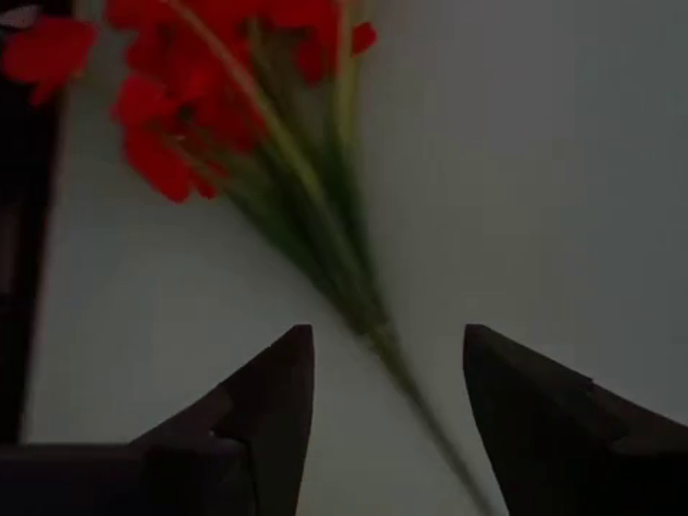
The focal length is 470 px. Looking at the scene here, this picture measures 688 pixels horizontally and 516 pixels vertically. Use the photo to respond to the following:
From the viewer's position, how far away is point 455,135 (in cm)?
20.5

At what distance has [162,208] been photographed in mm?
202

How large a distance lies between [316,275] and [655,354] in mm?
175

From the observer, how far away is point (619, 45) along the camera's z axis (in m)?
0.200

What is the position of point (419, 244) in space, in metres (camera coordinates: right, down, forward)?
(0.035, -0.006, 0.214)

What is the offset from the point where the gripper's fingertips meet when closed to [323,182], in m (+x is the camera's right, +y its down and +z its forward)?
(-0.020, -0.052, 0.086)

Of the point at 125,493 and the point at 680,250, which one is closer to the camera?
the point at 125,493

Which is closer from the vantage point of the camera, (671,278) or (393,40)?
(393,40)

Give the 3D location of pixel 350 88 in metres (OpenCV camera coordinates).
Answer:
(0.003, -0.070, 0.192)

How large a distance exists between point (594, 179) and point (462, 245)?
67mm

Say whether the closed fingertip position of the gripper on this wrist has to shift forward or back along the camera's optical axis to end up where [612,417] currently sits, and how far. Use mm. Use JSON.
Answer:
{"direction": "back", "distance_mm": 48}

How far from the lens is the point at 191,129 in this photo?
7.15 inches

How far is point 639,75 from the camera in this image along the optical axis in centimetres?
20.3

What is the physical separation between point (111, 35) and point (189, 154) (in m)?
0.058

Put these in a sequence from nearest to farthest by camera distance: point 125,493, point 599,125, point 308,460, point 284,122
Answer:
point 125,493
point 284,122
point 599,125
point 308,460

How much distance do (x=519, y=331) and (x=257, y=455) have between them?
190 mm

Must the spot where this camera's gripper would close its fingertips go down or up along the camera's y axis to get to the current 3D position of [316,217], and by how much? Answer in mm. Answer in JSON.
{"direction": "up", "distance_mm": 37}

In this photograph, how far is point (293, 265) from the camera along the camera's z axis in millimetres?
210

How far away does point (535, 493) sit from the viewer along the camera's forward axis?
0.072m

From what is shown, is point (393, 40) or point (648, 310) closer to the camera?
point (393, 40)

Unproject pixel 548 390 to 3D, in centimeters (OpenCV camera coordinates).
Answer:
(3.1, 2.0, 7.0)

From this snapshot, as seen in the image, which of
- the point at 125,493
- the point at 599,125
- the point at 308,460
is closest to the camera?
the point at 125,493

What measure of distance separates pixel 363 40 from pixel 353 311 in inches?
4.59

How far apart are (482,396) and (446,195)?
0.132 m

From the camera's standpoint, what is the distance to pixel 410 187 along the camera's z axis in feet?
0.683

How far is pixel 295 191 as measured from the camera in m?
0.191

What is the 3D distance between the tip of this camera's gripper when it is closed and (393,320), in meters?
0.112
